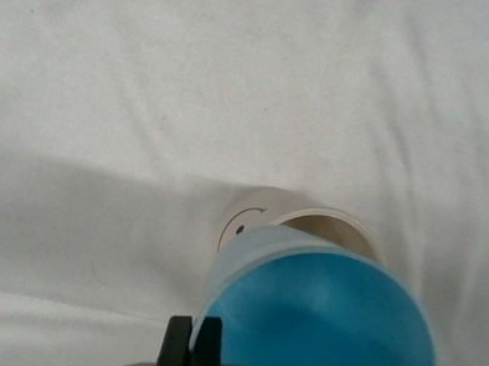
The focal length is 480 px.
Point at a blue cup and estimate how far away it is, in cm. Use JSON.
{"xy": [310, 310], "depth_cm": 21.8}
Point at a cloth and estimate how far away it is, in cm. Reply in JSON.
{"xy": [73, 62], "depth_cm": 30.7}
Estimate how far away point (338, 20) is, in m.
0.333
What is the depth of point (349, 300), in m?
0.203
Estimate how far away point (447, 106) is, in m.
0.357
